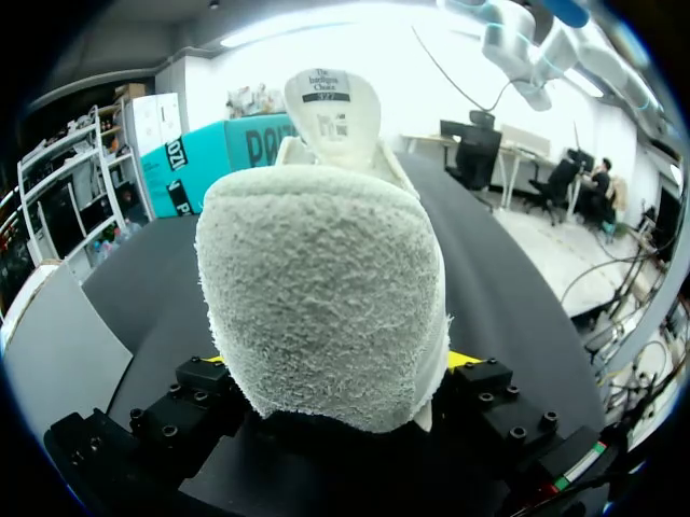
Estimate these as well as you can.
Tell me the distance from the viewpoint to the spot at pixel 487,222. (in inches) 11.1 inches
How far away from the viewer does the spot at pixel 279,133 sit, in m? 0.419 meters
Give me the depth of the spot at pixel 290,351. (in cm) 5.1 centimeters
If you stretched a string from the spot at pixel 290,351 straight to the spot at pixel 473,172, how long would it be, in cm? 235.9 centimeters
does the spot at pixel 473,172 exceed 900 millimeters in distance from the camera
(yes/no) Yes
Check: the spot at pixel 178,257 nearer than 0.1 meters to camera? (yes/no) No
